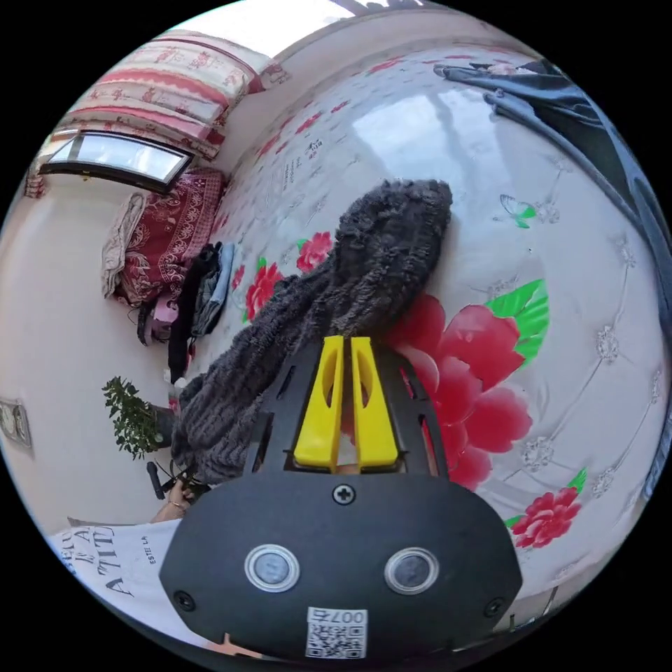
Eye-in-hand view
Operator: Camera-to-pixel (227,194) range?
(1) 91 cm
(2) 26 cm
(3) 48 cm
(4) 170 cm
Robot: 1
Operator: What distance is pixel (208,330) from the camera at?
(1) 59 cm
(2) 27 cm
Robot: 1
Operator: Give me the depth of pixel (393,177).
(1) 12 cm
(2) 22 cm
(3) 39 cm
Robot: 2
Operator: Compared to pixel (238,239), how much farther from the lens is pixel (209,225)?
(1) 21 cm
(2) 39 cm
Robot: 2
